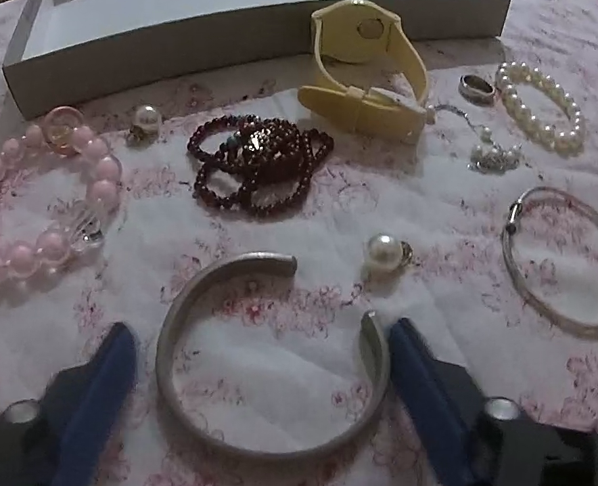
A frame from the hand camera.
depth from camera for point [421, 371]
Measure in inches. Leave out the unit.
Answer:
3.8
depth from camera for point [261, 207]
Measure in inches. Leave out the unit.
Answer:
5.9
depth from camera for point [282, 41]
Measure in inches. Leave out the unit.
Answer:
8.1
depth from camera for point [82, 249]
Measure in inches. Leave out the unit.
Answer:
5.4
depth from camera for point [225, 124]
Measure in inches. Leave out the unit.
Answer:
7.0
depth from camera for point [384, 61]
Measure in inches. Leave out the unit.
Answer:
8.7
